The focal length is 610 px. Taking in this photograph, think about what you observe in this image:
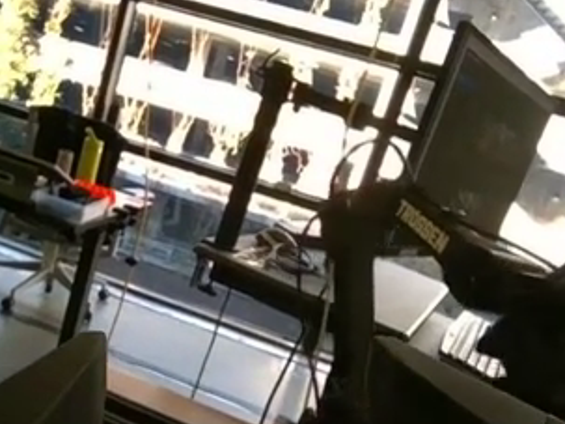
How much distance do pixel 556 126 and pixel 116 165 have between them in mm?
2137

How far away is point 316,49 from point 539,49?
41.48 inches

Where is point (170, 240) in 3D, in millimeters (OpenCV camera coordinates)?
(-652, 162, 3442)

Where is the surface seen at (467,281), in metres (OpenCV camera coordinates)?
(0.165, 0.064, 0.581)

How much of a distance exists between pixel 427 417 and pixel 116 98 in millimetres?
3518

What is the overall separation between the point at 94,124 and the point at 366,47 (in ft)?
4.891

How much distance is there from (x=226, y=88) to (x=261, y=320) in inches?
50.02

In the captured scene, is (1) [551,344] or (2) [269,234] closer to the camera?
(1) [551,344]

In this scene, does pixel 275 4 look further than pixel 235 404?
Yes

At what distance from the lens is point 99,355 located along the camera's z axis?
91 millimetres

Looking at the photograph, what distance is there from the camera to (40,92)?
11.231ft

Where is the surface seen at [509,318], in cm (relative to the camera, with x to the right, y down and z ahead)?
(18.9, 9.1, 54.0)

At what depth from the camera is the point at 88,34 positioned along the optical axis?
3351 millimetres

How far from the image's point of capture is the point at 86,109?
3413 mm

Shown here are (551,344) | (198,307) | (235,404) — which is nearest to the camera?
(551,344)

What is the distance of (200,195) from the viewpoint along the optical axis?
3.406 metres

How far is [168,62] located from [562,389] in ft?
10.308

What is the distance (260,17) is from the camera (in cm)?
328.1

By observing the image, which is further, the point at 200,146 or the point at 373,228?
the point at 200,146

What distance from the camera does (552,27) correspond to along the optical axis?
313.8 centimetres

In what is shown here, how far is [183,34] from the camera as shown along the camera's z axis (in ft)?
10.882

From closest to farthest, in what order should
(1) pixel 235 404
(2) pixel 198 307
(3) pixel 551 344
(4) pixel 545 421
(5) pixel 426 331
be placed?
(4) pixel 545 421, (3) pixel 551 344, (5) pixel 426 331, (1) pixel 235 404, (2) pixel 198 307

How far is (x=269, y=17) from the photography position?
327.8cm
